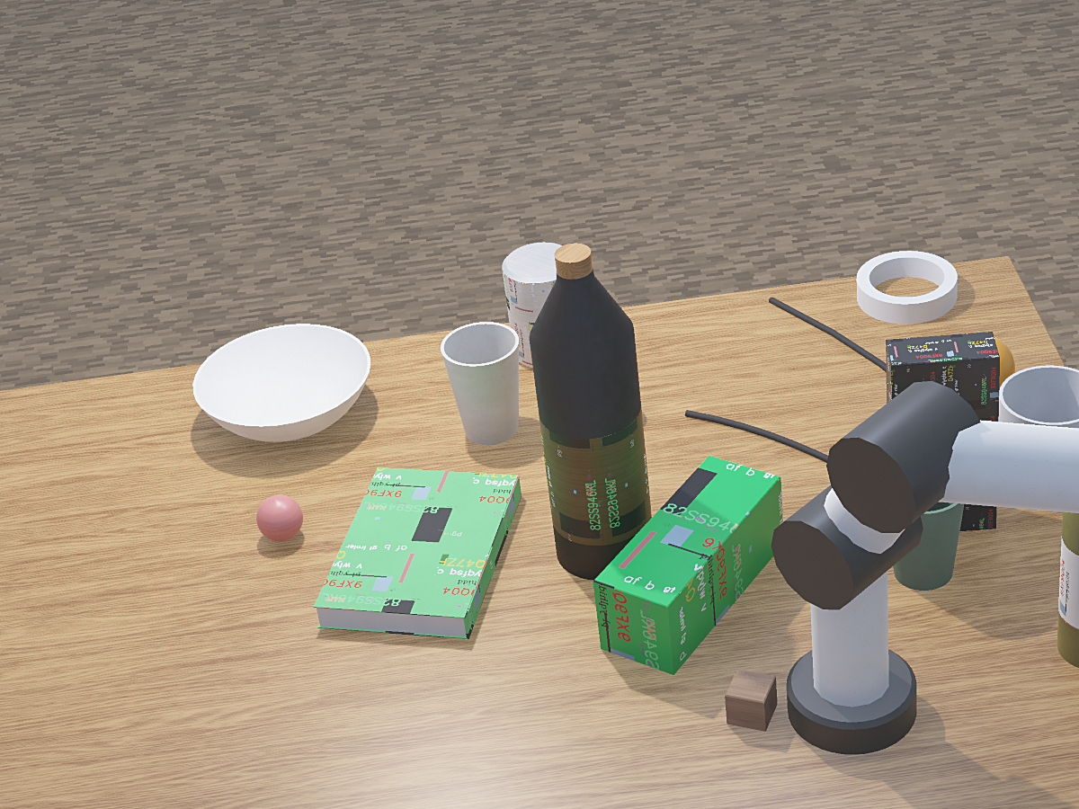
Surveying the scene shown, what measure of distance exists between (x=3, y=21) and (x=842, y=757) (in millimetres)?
4047

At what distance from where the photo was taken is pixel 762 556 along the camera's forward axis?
1.899 m

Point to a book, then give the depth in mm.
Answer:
(420, 553), 1936 mm

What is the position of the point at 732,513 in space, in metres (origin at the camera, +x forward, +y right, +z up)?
(1.854, 0.164, -0.093)

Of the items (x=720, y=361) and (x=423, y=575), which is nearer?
(x=423, y=575)

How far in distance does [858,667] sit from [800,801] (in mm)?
112

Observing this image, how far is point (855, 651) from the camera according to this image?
1674 millimetres

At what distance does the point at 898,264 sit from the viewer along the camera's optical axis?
2.258 metres

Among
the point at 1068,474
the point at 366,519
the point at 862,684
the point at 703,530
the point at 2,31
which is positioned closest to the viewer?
the point at 1068,474

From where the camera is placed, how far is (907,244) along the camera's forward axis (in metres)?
4.016

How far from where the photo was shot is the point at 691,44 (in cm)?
477.5

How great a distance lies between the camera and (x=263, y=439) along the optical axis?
210.3cm

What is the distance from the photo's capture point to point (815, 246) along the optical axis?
4041mm

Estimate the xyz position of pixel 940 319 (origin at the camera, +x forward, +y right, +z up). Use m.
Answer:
(2.196, 0.403, 0.086)

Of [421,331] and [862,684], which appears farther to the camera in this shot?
[421,331]

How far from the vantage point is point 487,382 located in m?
2.048

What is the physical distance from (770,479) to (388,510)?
0.354 meters

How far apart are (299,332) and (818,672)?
743 mm

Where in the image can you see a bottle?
(589, 417)
